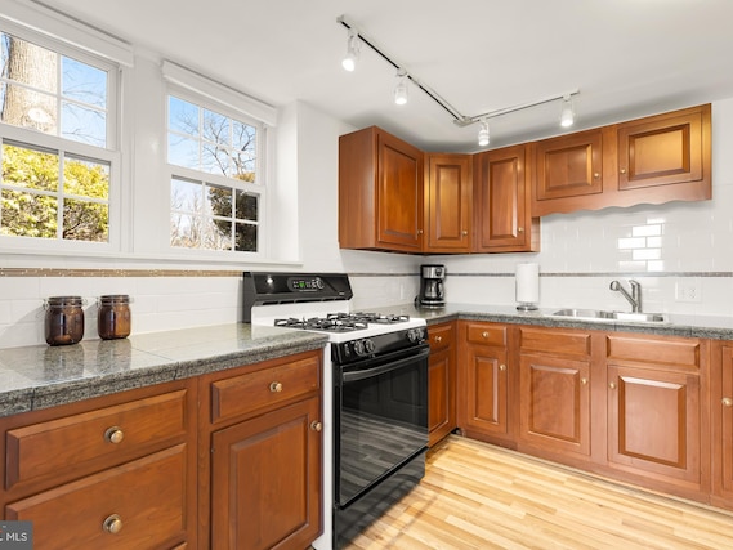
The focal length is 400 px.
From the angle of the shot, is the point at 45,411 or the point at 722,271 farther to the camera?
the point at 722,271

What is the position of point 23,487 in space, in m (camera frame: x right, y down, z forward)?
(-0.79, 0.49, 0.89)

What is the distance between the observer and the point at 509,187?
117 inches

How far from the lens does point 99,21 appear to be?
1653mm

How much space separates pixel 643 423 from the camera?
2.20 meters

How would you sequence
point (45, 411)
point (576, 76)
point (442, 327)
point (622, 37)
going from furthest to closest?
point (442, 327) → point (576, 76) → point (622, 37) → point (45, 411)

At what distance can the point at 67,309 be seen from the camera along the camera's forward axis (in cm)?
143

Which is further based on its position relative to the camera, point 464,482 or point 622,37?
point 464,482

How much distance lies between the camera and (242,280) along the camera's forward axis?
7.21 ft

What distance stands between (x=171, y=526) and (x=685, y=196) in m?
2.97

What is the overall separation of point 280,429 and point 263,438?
75mm

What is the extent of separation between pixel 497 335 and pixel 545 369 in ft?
1.11

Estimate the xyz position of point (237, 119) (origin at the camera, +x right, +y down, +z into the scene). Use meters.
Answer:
(-0.78, -0.94, 2.38)

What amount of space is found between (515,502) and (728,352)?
1284 millimetres

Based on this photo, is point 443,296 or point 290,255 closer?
point 290,255

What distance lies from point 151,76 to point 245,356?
1.48m

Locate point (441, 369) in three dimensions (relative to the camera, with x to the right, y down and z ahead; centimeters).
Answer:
(49, 62, 264)

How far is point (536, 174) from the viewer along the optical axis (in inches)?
112

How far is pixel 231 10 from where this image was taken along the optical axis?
1.62 meters

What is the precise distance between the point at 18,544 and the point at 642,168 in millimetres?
3219

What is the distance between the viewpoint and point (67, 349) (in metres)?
1.39

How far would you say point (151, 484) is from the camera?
1.12 metres

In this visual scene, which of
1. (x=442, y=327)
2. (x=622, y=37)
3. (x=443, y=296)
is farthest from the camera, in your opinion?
(x=443, y=296)
